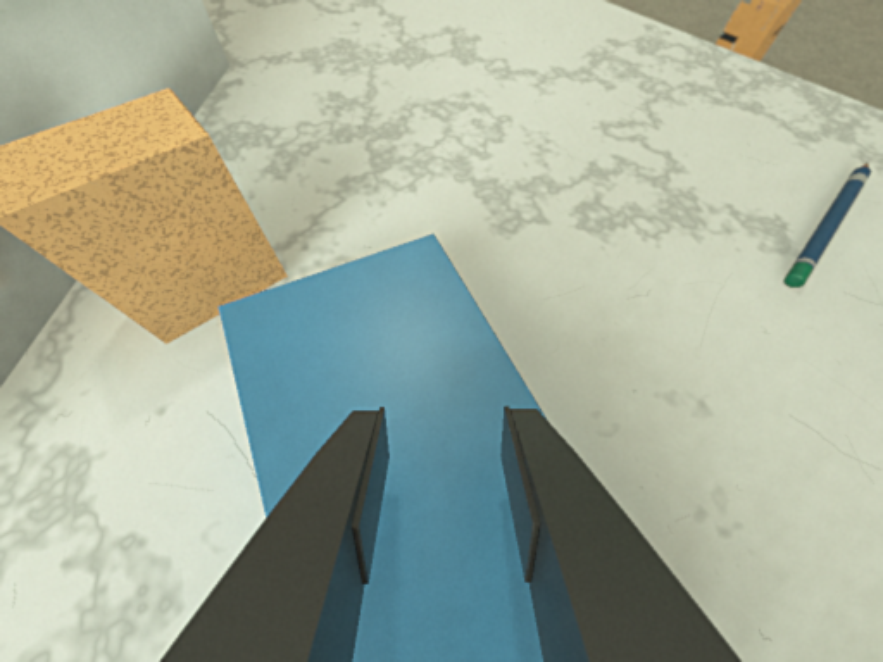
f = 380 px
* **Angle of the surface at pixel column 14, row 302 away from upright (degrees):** 0 degrees
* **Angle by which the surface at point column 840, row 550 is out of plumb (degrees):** 90 degrees
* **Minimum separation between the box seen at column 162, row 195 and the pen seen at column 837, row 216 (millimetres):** 281 mm
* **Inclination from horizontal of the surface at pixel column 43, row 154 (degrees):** 0 degrees
